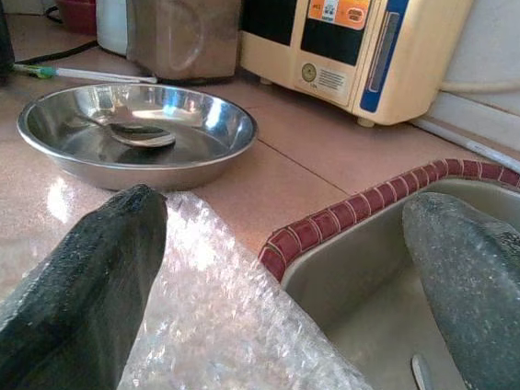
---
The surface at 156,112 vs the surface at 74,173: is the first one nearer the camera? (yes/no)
No
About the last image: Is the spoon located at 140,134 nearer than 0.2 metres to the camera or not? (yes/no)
No
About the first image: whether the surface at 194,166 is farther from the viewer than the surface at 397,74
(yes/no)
No
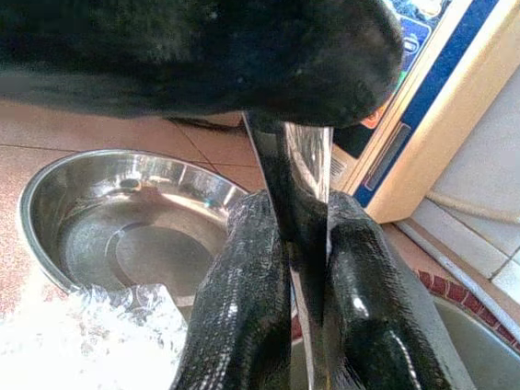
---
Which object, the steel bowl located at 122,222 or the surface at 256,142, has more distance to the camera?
steel bowl located at 122,222
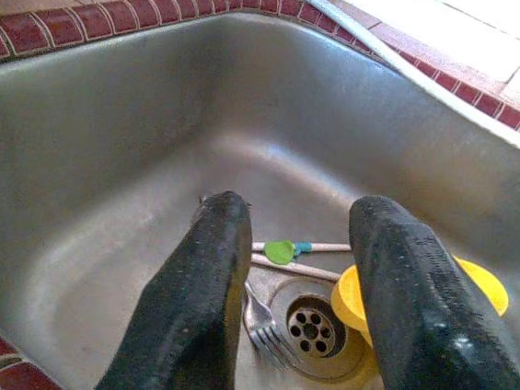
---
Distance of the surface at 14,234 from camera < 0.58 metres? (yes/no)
Yes
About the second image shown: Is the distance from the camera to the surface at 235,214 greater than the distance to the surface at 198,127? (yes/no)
No
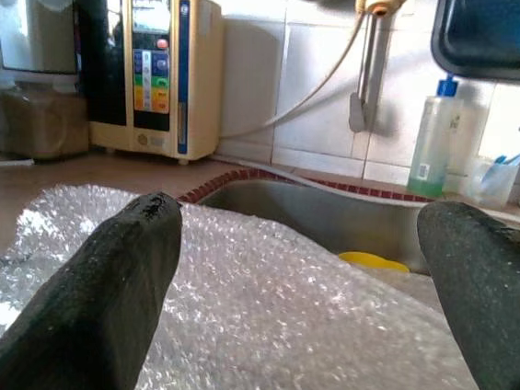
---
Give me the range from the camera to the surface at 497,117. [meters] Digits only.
0.630
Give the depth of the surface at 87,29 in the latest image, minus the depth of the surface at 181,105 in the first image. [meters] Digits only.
0.316
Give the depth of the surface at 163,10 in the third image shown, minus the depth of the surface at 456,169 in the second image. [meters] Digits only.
-0.200
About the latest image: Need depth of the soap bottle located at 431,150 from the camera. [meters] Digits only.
0.620
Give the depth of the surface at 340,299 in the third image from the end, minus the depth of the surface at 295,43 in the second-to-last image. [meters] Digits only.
-0.260
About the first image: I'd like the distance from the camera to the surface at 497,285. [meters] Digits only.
0.065
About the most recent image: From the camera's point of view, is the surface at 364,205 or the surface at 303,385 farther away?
surface at 364,205
